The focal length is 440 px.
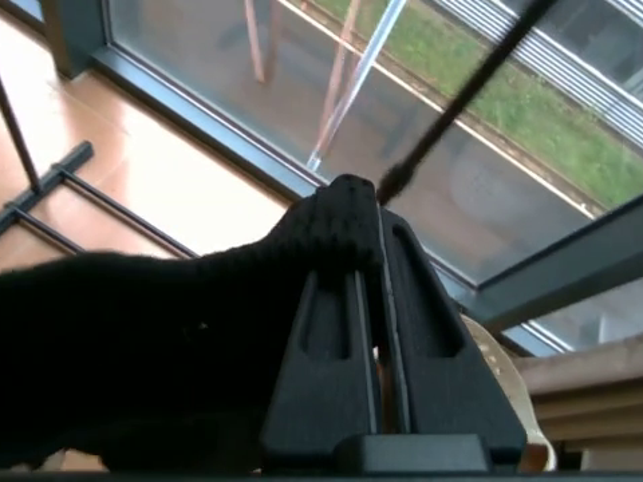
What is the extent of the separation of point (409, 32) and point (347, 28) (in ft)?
0.500

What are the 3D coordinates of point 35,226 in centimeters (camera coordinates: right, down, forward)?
(-75.1, -3.7, 114.4)

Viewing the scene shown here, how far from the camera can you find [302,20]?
107.3 centimetres

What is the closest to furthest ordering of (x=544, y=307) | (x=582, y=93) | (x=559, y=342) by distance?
(x=582, y=93) < (x=544, y=307) < (x=559, y=342)

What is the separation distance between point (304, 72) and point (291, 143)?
0.912ft

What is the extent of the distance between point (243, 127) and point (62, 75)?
575mm

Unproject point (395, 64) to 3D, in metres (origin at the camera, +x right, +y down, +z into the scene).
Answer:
(0.180, -0.426, 1.042)

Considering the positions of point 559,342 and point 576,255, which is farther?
point 559,342

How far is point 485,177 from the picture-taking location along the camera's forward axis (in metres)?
1.153

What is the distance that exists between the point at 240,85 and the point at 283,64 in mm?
196

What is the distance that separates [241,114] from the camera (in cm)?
142.3

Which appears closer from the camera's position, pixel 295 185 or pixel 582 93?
pixel 582 93

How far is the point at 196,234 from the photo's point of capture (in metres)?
1.273

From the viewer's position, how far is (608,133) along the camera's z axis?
91.0 centimetres

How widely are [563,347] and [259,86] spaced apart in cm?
131.6

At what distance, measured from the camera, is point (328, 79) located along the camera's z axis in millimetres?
1164

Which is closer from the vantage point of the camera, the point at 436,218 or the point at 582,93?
the point at 582,93

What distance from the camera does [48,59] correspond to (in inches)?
53.98

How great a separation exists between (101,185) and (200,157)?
303 millimetres

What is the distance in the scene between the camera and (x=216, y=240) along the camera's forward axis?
128.7 cm

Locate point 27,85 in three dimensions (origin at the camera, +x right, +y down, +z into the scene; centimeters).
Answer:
(-88.4, -47.0, 130.9)

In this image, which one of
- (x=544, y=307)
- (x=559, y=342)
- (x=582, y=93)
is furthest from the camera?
(x=559, y=342)

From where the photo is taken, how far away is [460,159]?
115.6 centimetres
